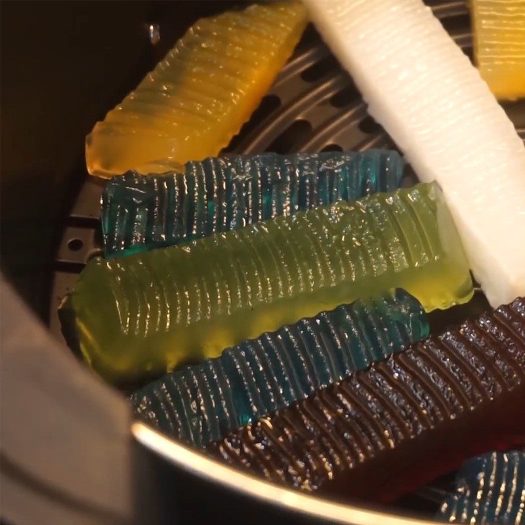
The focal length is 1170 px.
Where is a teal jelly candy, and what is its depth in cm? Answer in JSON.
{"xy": [235, 194], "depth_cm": 22.8}
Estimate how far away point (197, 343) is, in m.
0.21
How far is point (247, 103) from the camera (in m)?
0.24
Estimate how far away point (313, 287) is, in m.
0.21
